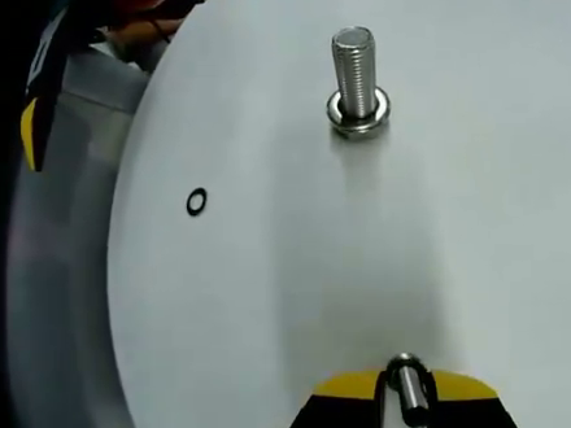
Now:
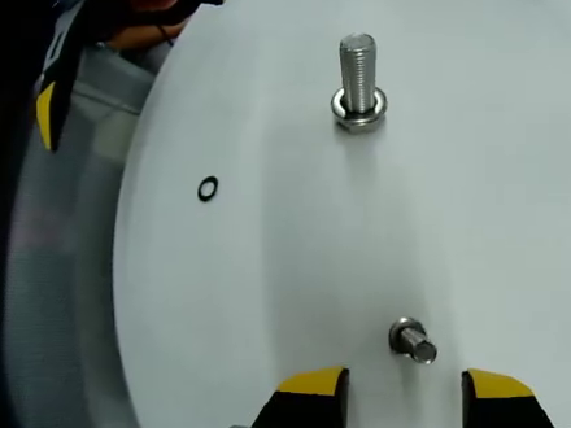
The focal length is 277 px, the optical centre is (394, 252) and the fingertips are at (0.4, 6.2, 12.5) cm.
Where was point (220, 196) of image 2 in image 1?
[210, 210]
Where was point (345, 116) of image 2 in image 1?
[342, 122]
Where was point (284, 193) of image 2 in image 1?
[278, 208]
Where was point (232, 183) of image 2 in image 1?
[225, 194]
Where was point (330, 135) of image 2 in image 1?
[327, 143]
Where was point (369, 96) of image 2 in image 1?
[369, 99]
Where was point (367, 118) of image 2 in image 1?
[368, 124]
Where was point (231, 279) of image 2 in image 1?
[224, 298]
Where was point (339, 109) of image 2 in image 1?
[336, 114]
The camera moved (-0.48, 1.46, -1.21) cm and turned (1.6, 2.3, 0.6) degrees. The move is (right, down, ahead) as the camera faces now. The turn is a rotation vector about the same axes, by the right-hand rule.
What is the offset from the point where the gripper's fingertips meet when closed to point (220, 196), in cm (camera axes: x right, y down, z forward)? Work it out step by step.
Match in image 1: (210, 210)
Lens distortion: too large to triangulate
Depth ≈ 15.4 cm
Right of the camera ≈ -11.4 cm
Down from the camera ≈ -3.7 cm
From the fingertips = (right, down, depth) − fingertips = (-11.4, -3.7, 15.4) − (0.4, 6.2, 12.5) = (-11.8, -9.9, 2.9) cm
If I closed now, would that point be between the fingertips? no
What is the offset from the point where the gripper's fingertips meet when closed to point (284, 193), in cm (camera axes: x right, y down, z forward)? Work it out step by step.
Match in image 1: (278, 208)
Lens distortion: small
With the camera's turn undone = (278, 208) rotated by (-1.6, -2.3, -0.6) degrees = (265, 216)
Disparity in y = 216 − 193 = 23 px
Pixels from centre = 216 − 252 = -36 px
Depth = (focal length × move down − pixels from centre × move ahead) ÷ disparity = (277 × 1.46 − (-36) × (-1.21)) ÷ 23 = (404.42 − 43.56) ÷ 23 = 360.86 ÷ 23 = 15.7 cm
Right of the camera ≈ -6.7 cm
Down from the camera ≈ -3.6 cm
From the fingertips = (right, down, depth) − fingertips = (-6.7, -3.6, 15.7) − (0.4, 6.2, 12.5) = (-7.1, -9.8, 3.2) cm
If I closed now, would that point be between the fingertips? no
